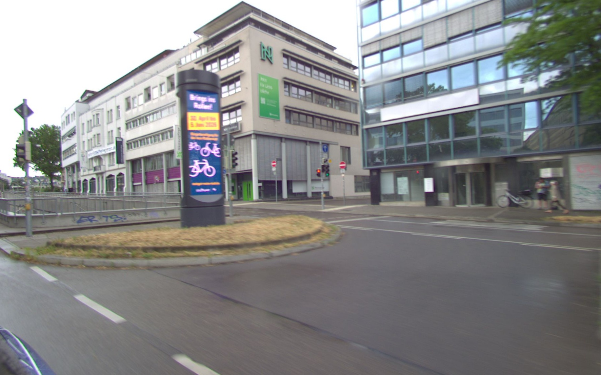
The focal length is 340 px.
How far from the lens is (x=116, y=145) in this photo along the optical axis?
51977 millimetres

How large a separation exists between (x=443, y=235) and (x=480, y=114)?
13.3 m

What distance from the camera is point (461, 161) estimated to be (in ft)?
67.5

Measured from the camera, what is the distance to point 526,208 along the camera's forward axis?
763 inches

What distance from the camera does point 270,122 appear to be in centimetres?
3533

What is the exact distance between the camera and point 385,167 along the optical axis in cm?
2469

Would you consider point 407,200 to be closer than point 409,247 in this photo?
No

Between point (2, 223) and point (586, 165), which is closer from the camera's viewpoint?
point (2, 223)

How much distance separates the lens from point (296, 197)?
38844mm

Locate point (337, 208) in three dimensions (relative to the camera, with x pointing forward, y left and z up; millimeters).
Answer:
(25057, -2702, -1555)

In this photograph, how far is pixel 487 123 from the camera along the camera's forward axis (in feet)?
82.5

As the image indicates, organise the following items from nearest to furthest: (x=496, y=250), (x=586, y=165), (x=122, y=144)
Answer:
(x=496, y=250) < (x=586, y=165) < (x=122, y=144)

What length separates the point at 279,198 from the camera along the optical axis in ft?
122

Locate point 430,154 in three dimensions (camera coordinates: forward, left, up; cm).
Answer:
(2275, -870, 215)

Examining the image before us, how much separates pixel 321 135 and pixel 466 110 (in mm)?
22148

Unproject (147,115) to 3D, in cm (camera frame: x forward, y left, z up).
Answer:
(4717, 2137, 979)

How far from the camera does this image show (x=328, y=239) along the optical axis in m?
9.66

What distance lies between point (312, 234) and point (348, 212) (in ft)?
41.9

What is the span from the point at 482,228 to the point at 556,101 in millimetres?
12579

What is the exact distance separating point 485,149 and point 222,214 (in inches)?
671

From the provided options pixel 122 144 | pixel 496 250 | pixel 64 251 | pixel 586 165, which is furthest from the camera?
pixel 122 144

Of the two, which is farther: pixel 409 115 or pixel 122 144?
pixel 122 144

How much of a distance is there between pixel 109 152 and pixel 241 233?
182 feet
